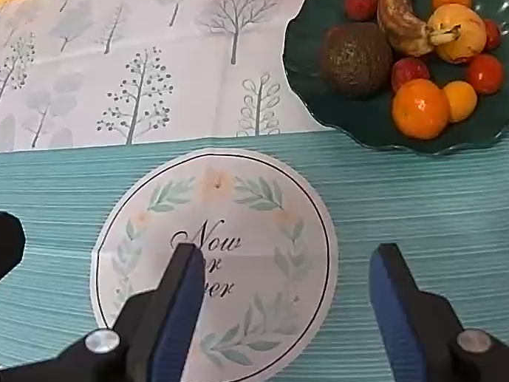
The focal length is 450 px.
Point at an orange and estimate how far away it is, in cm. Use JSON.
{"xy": [417, 106], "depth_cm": 33.1}
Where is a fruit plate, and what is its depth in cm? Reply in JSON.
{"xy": [364, 120], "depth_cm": 36.4}
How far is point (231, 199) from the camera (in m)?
0.364
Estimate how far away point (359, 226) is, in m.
0.333
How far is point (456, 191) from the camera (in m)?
0.332
